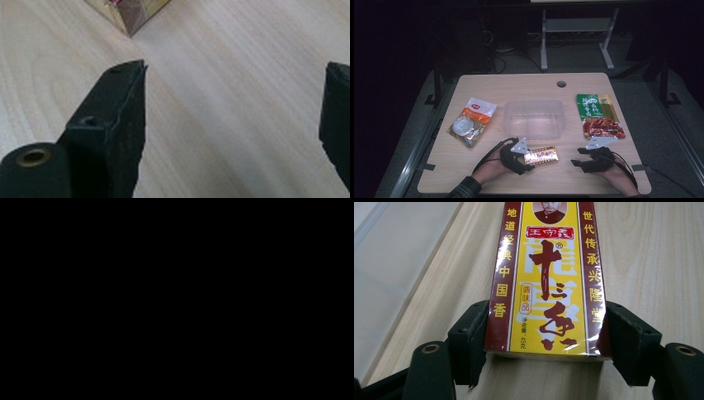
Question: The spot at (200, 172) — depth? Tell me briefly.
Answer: Roughly 13.3 centimeters.

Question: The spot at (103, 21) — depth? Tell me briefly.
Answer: Roughly 16.3 centimeters.

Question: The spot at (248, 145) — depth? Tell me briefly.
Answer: Roughly 13.5 centimeters.

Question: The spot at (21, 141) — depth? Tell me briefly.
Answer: Roughly 14.8 centimeters.

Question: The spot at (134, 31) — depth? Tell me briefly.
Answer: Roughly 15.8 centimeters.

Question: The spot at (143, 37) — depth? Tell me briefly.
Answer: Roughly 15.8 centimeters.

